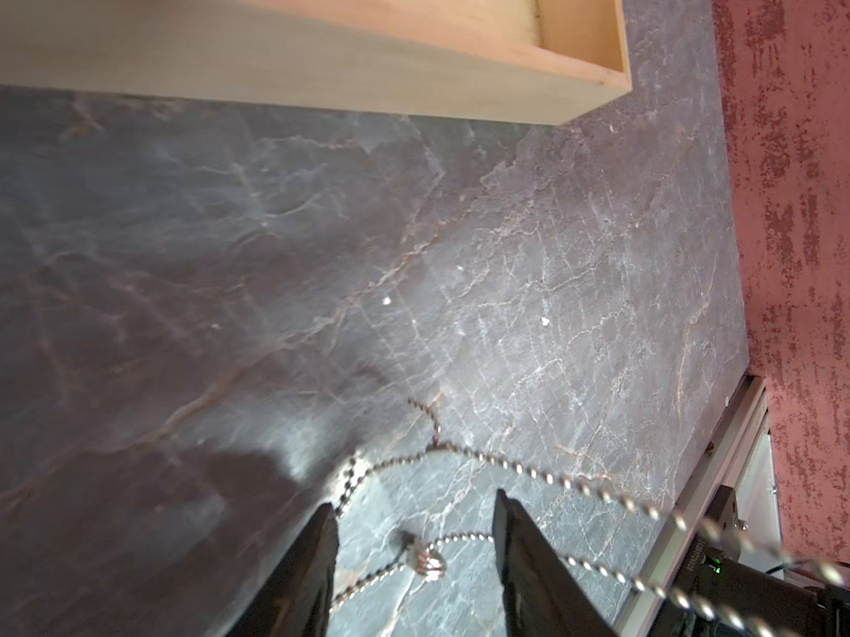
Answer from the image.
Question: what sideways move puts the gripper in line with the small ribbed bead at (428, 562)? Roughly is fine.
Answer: right by 4 millimetres

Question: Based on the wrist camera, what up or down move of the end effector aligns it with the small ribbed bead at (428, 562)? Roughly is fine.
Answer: down by 49 millimetres

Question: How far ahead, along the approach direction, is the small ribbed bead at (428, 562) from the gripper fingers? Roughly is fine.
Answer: around 18 millimetres

